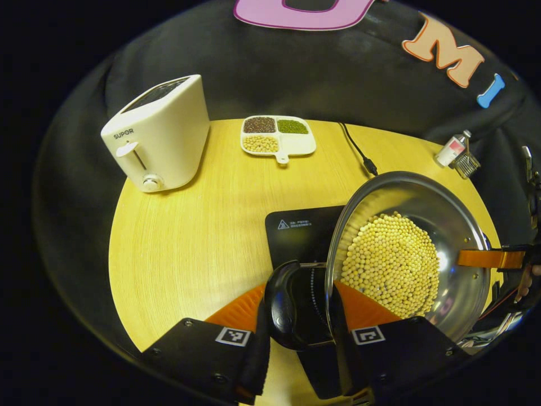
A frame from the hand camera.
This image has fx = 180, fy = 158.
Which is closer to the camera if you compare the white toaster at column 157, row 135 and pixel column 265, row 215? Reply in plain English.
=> Looking at the white toaster at column 157, row 135 and pixel column 265, row 215, the camera sits closer to the white toaster at column 157, row 135.
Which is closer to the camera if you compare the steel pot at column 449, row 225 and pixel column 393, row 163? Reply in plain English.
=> Looking at the steel pot at column 449, row 225 and pixel column 393, row 163, the camera sits closer to the steel pot at column 449, row 225.
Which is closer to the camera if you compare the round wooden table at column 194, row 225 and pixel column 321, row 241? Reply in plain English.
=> Looking at the round wooden table at column 194, row 225 and pixel column 321, row 241, the camera sits closer to pixel column 321, row 241.
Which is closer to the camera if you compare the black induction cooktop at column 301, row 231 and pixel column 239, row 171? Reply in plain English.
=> Looking at the black induction cooktop at column 301, row 231 and pixel column 239, row 171, the camera sits closer to the black induction cooktop at column 301, row 231.
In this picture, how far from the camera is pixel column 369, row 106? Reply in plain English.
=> Looking through the camera, pixel column 369, row 106 is about 36.0 cm away.
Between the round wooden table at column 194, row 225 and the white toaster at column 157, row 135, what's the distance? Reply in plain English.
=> The direct distance between the round wooden table at column 194, row 225 and the white toaster at column 157, row 135 works out to 14.0 cm.
